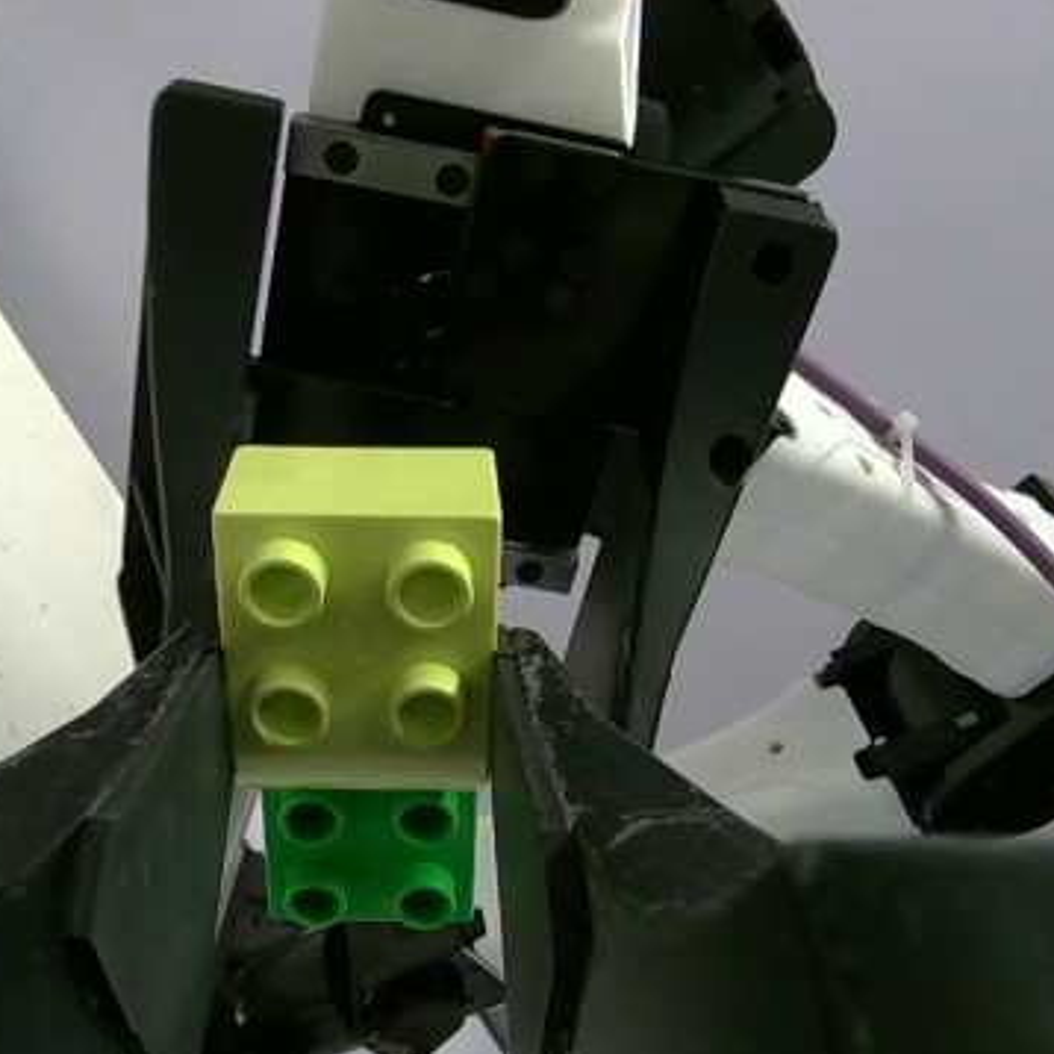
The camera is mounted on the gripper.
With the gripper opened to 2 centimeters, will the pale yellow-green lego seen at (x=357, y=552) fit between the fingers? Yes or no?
No.

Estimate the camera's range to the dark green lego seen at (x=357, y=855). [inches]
5.8 inches.

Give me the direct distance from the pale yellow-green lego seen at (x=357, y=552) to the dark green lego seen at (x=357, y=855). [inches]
1.8 inches.

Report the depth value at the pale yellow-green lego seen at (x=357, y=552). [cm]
12.5 centimeters.

